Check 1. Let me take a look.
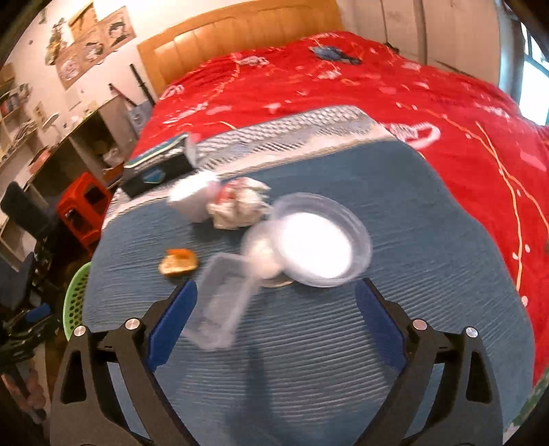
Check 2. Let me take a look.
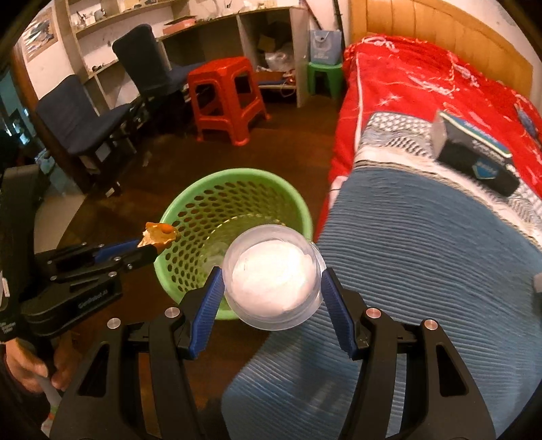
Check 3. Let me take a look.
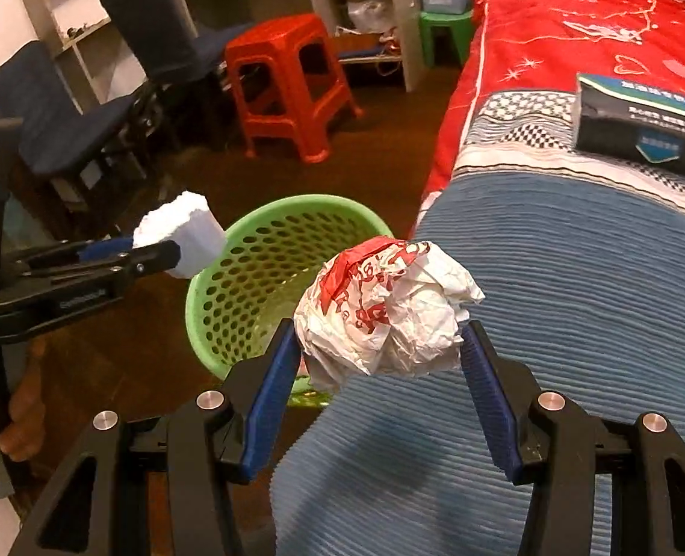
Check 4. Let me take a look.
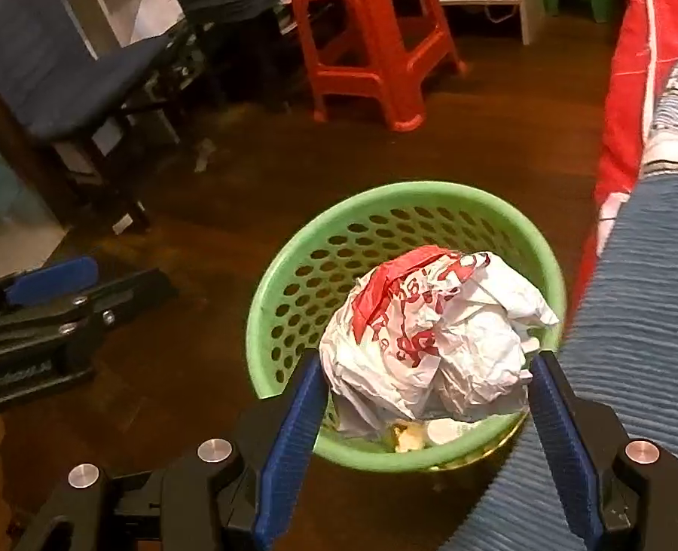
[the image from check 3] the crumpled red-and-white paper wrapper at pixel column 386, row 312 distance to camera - 10.7 cm.
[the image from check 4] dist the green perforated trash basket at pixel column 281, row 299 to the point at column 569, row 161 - 79.8 cm.
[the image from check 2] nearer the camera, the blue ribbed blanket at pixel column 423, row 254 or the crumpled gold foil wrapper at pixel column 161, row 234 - The blue ribbed blanket.
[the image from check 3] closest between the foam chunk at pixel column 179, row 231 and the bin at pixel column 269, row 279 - The foam chunk.
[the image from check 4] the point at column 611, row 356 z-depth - 20.3 cm.
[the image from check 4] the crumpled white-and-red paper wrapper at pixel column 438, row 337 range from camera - 10.6 cm.
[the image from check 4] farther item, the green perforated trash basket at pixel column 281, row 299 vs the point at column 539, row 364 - The green perforated trash basket at pixel column 281, row 299.
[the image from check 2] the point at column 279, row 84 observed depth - 122.9 cm.
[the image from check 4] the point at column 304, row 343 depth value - 46.8 cm.
